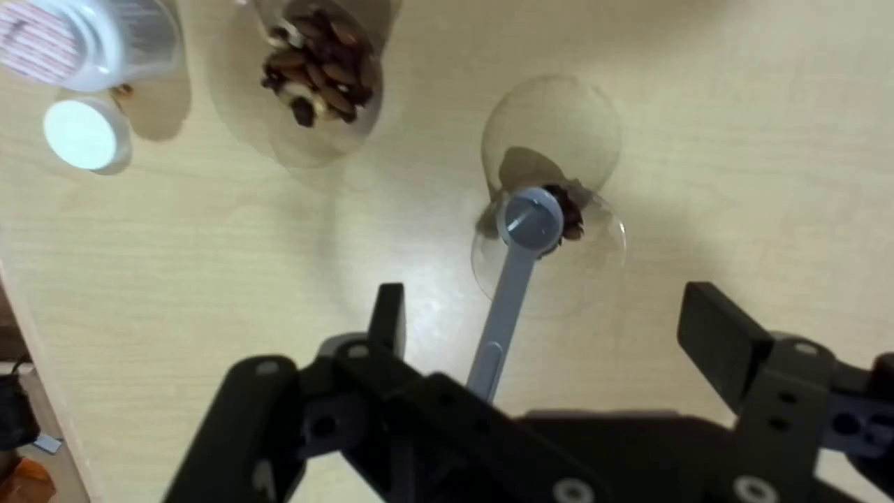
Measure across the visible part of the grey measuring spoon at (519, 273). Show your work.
Real size ≈ 11.2 cm
Edges: (503, 365), (535, 187)
Size in the image = √((535 − 503)² + (365 − 187)²) = 181 px
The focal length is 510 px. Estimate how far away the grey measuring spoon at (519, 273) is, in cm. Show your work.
Depth = focal length × real size ÷ size in the image = 510 × 11.2 ÷ 181 = 31.6 cm
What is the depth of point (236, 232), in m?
0.369
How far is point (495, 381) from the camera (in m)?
0.301
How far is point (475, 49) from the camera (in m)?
0.313
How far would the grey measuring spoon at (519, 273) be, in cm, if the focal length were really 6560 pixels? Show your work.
Depth = focal length × real size ÷ size in the image = 6560 × 11.2 ÷ 181 = 405.9 cm
